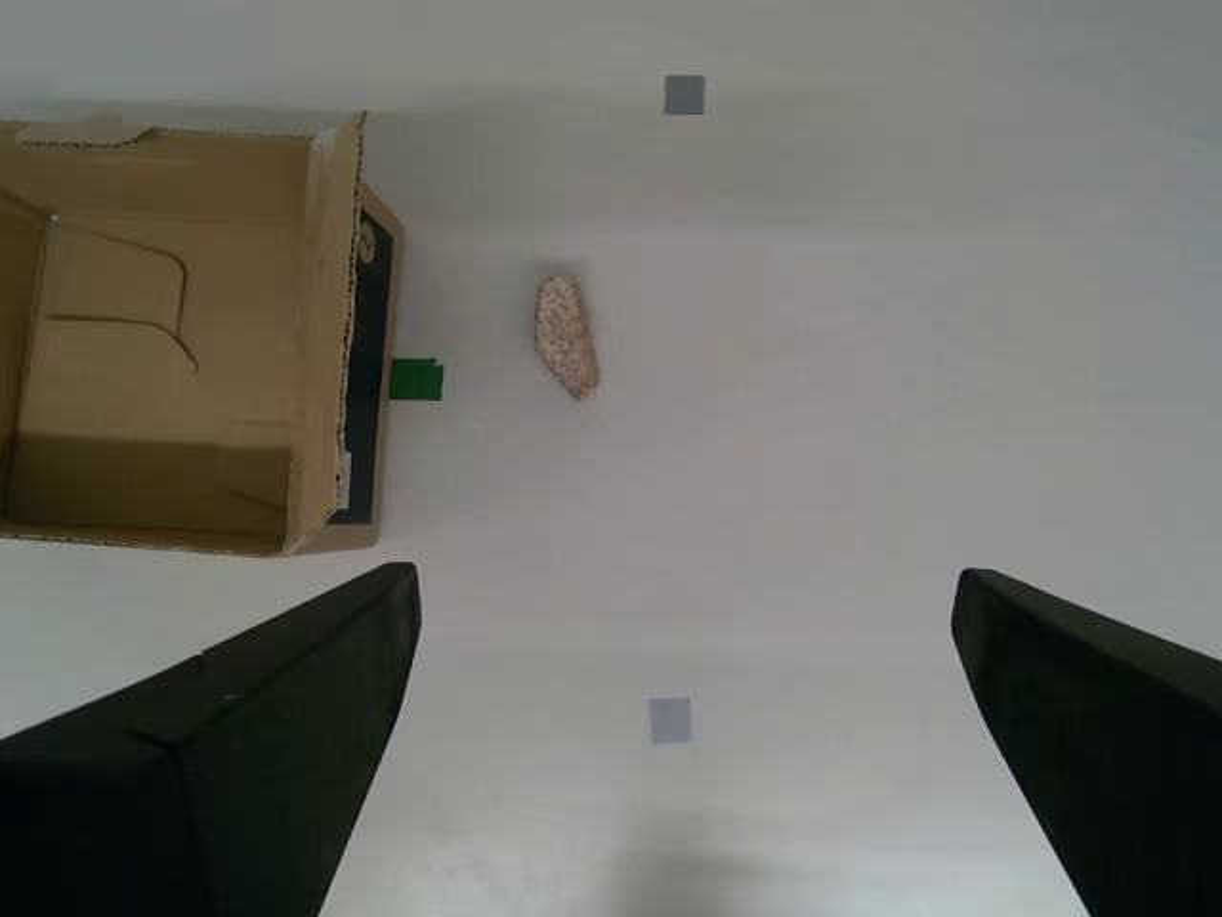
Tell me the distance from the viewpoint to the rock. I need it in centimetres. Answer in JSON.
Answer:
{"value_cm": 40.9}
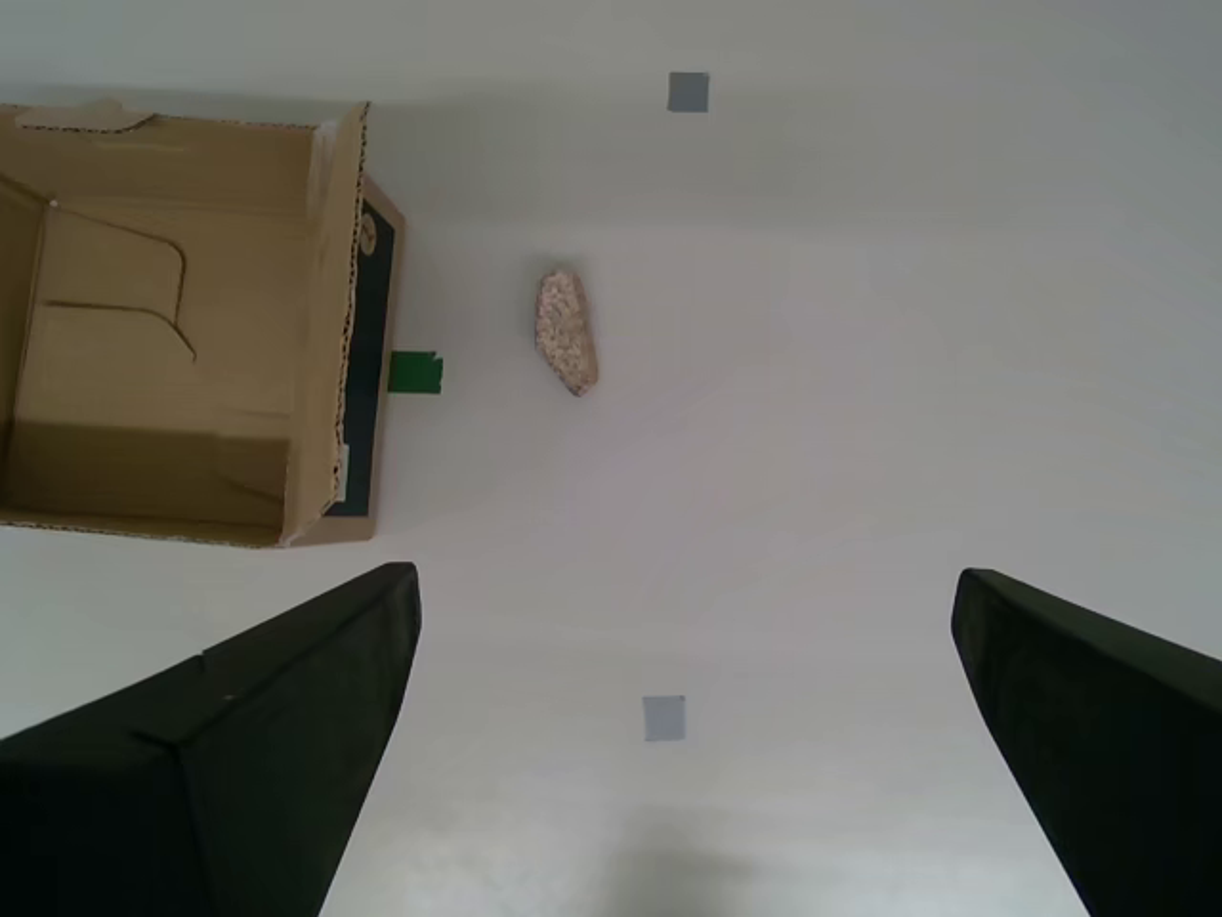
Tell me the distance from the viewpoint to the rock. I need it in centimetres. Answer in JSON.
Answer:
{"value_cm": 40.7}
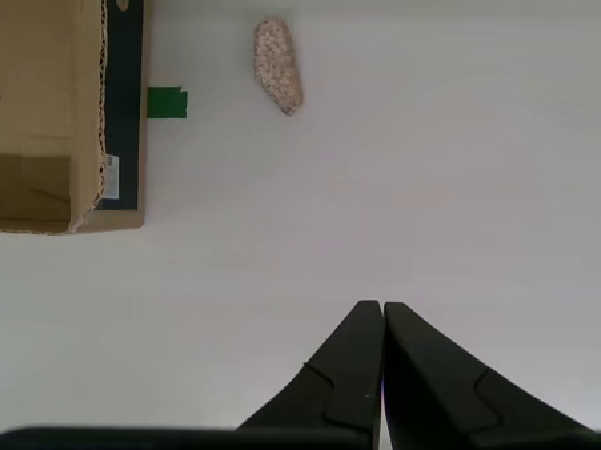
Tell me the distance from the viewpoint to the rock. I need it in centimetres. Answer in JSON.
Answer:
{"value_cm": 38.2}
